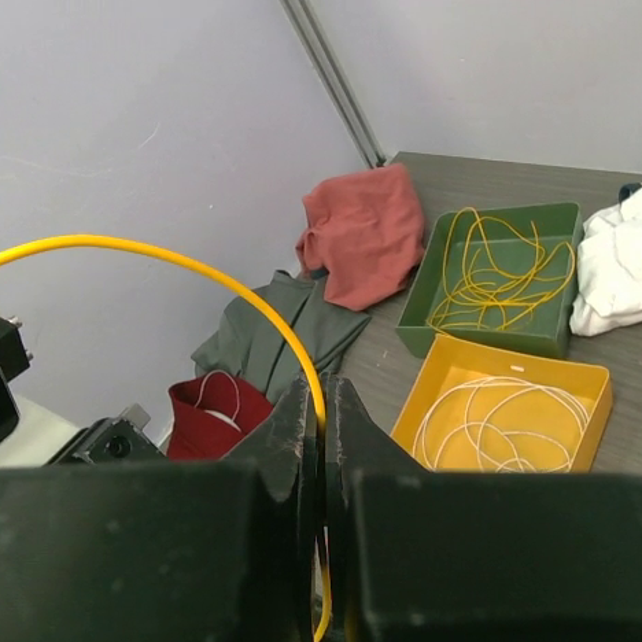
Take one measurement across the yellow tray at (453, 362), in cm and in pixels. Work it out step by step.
Actual size ≈ 19.1 cm
Opposite edges: (409, 396), (602, 434)
Apparent size = √((602 - 409)² + (434 - 396)²) = 197 px
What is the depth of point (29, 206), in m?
0.654
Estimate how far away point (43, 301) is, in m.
0.696
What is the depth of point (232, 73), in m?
0.776
